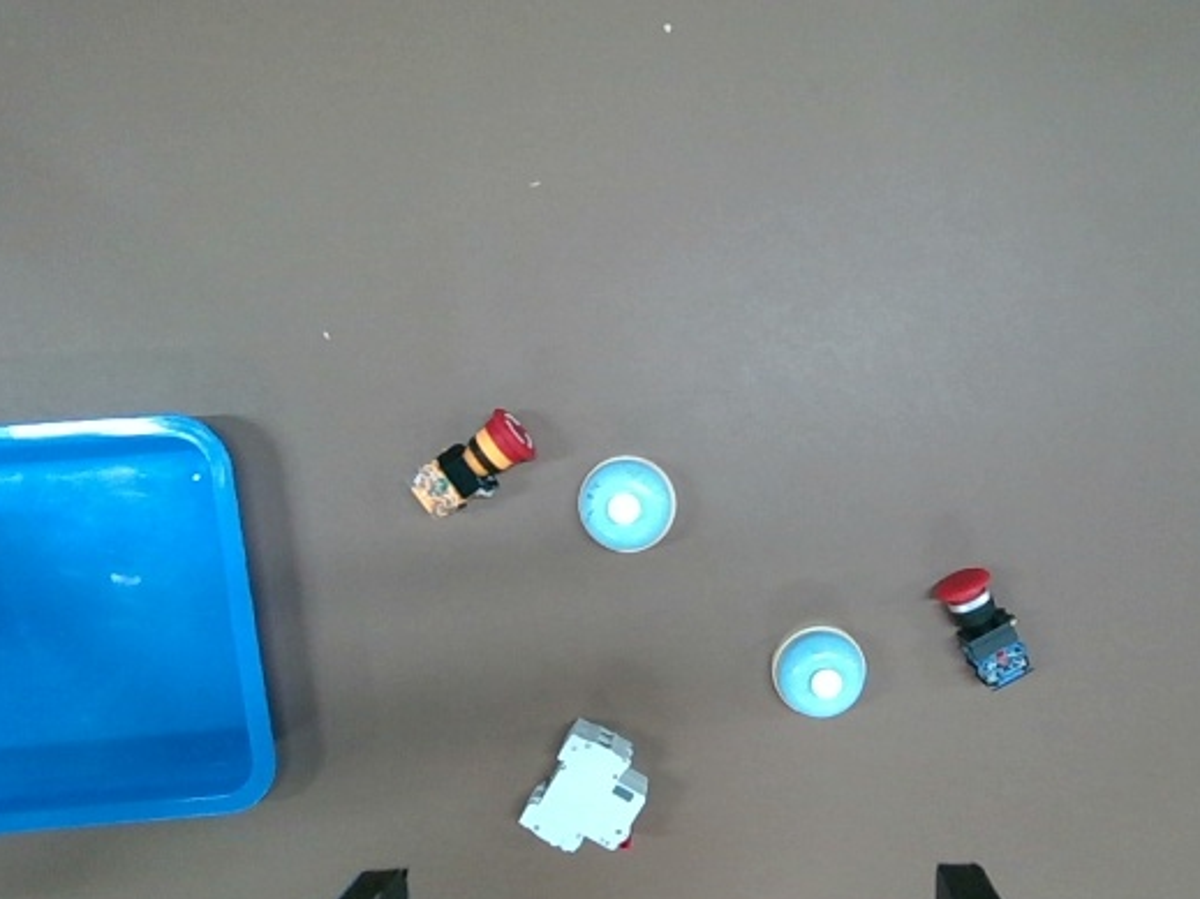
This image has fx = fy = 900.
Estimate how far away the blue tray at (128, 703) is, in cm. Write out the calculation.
Real span ≈ 25.9 cm
Edge pixels: (104, 421), (132, 818)
Span in pixels = √((132 − 104)² + (818 − 421)²) = 398 px
Distance from the camera = focal length × real span ÷ span in pixels = 900 × 25.9 ÷ 398 = 58.6 cm
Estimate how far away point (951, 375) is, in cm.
59.5
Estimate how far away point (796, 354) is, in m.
0.589
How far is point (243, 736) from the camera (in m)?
0.611
